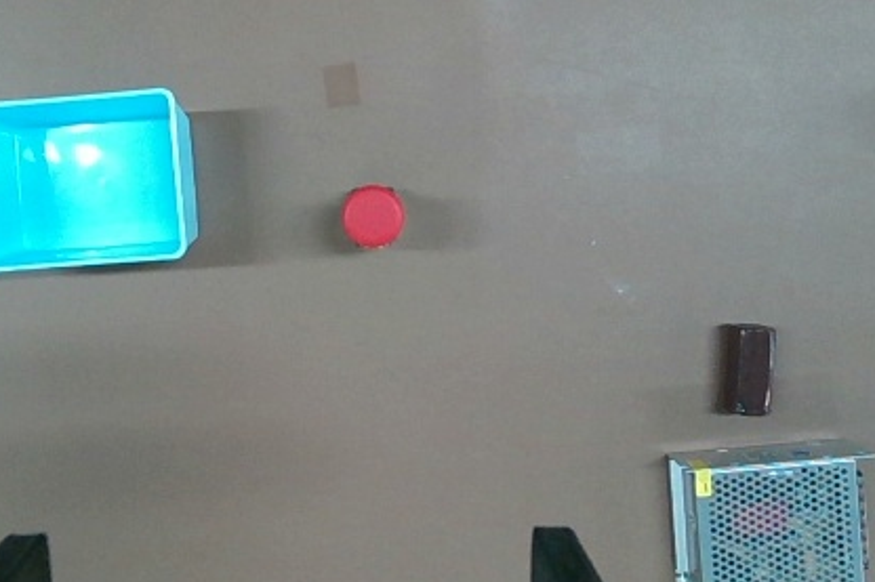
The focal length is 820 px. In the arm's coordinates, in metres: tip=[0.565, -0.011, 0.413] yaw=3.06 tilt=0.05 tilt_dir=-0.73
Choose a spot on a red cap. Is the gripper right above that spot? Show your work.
Red cap: pixel (375, 213)
Going straight down, the gripper lands at: (359, 296)
Gap right in the picture ≈ 0.013 m
Gap up in the picture ≈ 0.061 m
Picture right, in the arm's axes = (cos(yaw), sin(yaw)) = (cos(3.06), sin(3.06)) = (-0.997, 0.082)
Picture up, in the arm's axes = (-sin(yaw), cos(yaw)) = (-0.082, -0.997)
Move = gap right × picture right + gap up × picture up = 0.013 × (-0.997, 0.082) + 0.061 × (-0.082, -0.997) = (-0.018, -0.060) m
Target = tip + move = (0.565, -0.011) + (-0.018, -0.060) = (0.547, -0.071) m
Distance to move = √((-0.018)² + (-0.060)²) = 0.063 m
Lined up (within 0.02 m)? 0.063 ≥ 0.02, so no
